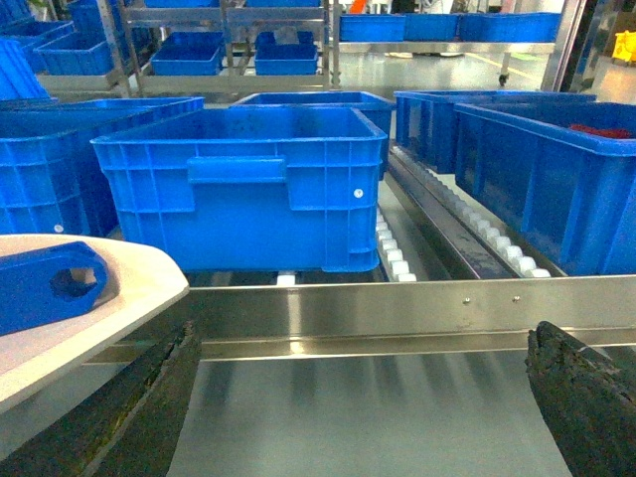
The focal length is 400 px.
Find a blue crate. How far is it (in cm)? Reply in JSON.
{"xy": [245, 188], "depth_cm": 43.9}
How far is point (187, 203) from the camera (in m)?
0.446
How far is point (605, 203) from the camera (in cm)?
43.6
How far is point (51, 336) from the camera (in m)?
0.253
